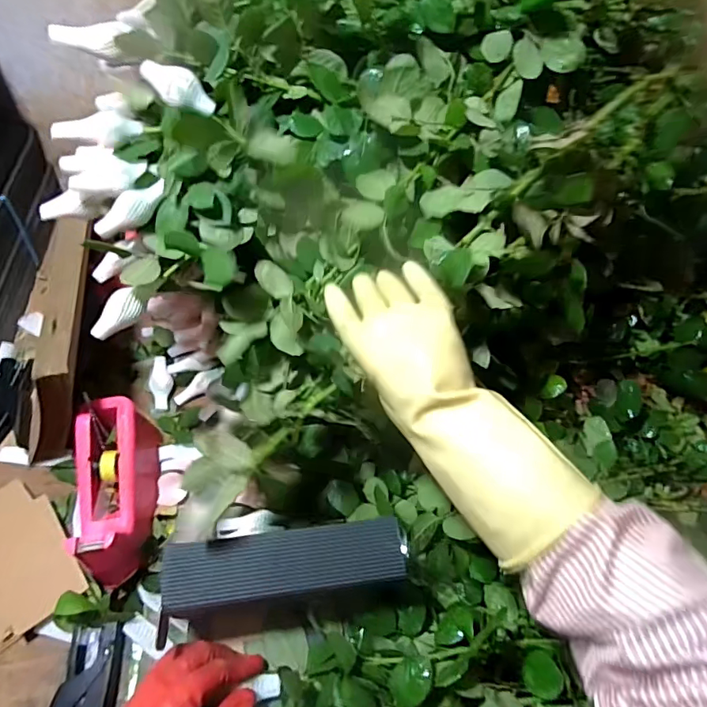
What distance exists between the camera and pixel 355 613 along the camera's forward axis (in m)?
0.48

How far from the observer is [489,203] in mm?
485

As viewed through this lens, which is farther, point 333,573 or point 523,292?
point 523,292

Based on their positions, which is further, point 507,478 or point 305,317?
point 305,317

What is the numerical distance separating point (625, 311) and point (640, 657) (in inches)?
20.49

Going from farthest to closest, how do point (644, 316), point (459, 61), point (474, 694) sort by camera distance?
1. point (644, 316)
2. point (459, 61)
3. point (474, 694)

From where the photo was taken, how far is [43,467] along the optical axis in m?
0.64

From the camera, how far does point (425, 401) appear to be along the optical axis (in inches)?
15.09

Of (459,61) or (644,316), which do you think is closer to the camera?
(459,61)

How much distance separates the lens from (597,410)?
0.68m

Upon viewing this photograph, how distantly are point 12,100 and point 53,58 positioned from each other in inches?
3.86

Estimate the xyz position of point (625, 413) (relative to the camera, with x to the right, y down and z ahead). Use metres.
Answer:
(0.329, 0.073, 0.585)

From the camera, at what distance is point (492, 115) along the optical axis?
558 millimetres

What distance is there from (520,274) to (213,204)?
0.32 m

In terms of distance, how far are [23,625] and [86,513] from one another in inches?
5.66

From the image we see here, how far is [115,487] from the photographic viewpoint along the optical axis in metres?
0.57

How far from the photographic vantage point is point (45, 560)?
1.896 feet

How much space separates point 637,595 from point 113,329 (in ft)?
1.56

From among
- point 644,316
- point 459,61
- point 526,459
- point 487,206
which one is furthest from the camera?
point 644,316

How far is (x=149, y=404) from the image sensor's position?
0.71 metres

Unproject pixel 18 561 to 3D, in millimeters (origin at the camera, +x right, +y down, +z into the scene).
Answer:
(-400, 249, 578)

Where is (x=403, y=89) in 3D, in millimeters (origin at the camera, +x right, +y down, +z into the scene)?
(56, -294, 539)

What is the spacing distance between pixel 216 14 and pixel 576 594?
0.57m
